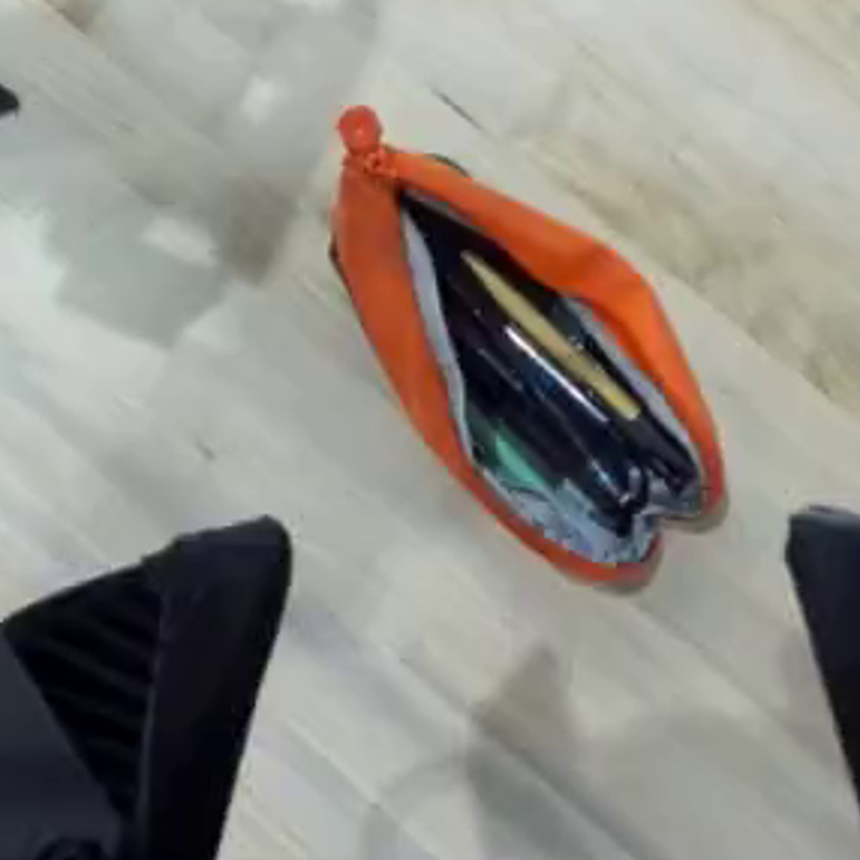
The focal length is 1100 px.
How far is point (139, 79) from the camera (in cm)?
56.2
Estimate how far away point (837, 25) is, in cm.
55.6
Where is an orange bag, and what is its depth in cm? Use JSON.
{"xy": [509, 317], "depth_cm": 49.0}
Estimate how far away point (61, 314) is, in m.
0.545
